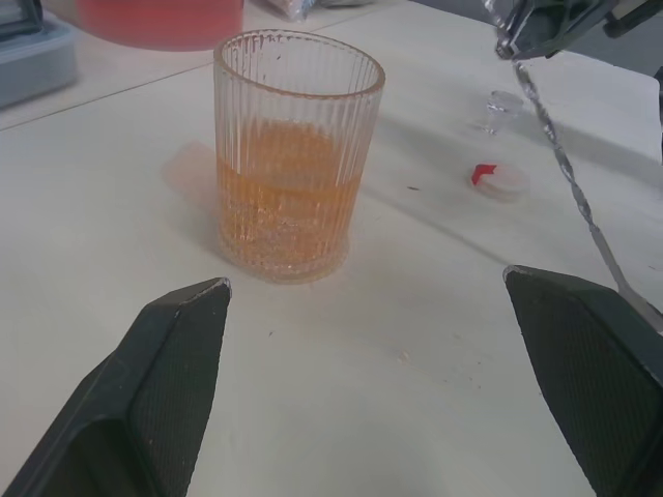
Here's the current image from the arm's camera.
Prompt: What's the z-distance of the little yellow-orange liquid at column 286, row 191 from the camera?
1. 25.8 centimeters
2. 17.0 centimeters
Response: 2.

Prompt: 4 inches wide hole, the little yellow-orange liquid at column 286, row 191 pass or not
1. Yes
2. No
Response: 1.

